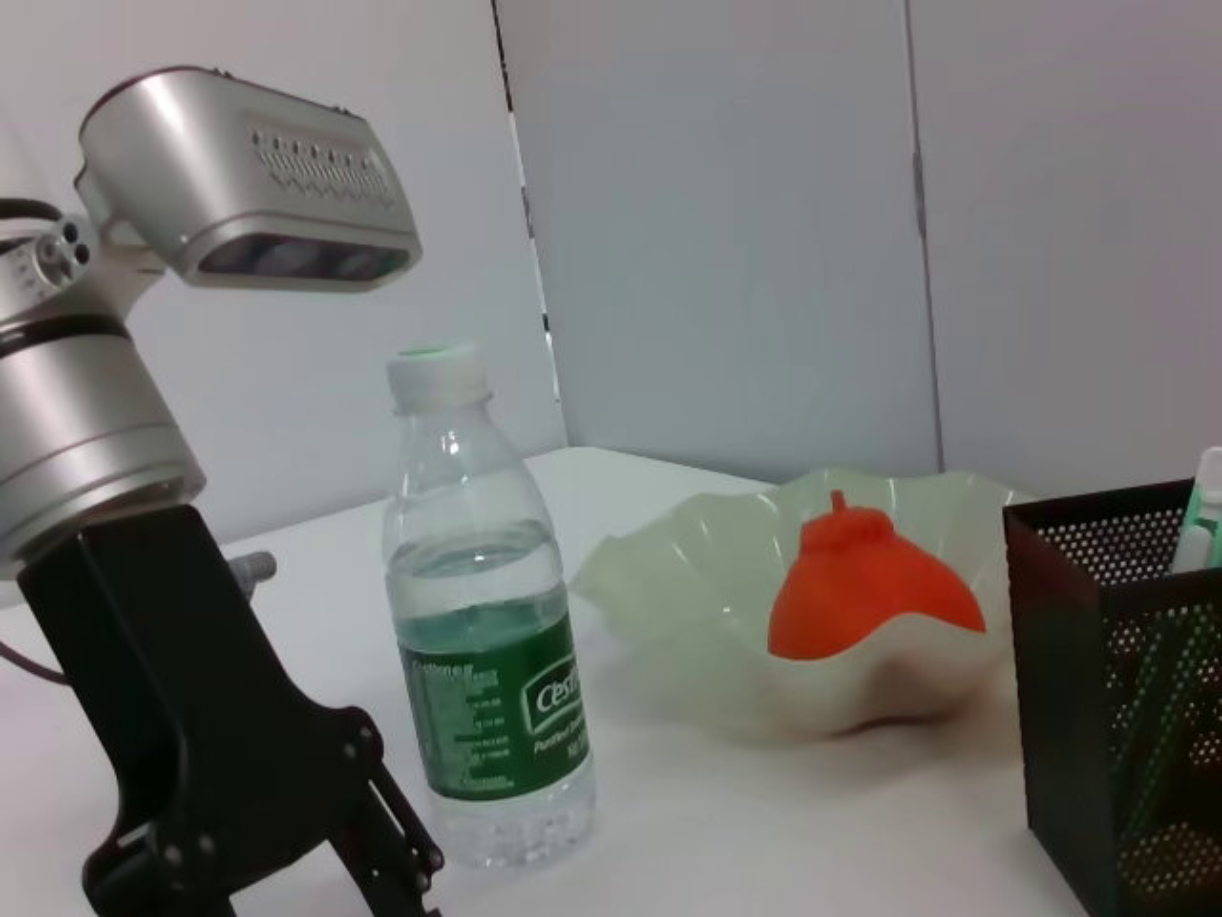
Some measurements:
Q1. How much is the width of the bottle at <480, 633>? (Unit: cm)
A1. 5.8 centimetres

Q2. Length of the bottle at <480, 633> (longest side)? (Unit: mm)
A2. 176 millimetres

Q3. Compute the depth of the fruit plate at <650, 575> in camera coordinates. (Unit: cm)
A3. 56.0 centimetres

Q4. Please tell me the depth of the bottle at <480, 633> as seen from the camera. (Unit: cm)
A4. 37.9 centimetres

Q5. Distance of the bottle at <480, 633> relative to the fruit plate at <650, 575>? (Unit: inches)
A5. 7.5 inches

